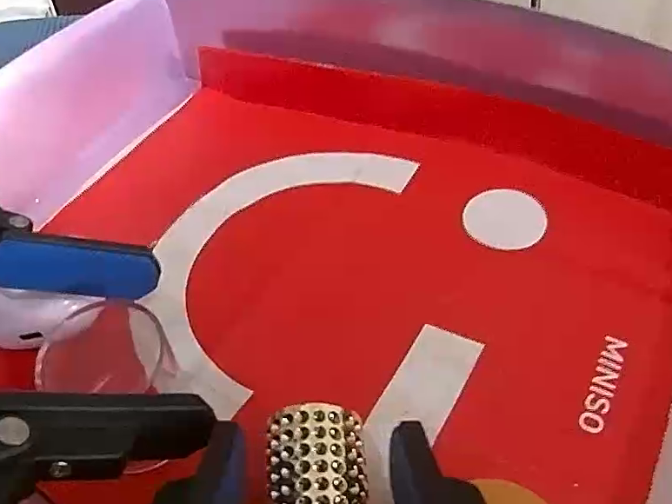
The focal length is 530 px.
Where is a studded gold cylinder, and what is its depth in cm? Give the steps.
Pixel: (316, 457)
Opposite edges: (267, 474), (365, 469)
Size in pixels = √((365 - 267)² + (474 - 469)²) = 98 px
Actual size ≈ 2.3 cm
Depth = focal length × actual size / size in pixels = 530 × 2.3 / 98 = 12.4 cm
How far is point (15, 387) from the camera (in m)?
0.164
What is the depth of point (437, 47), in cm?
19.7
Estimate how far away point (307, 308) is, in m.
0.176
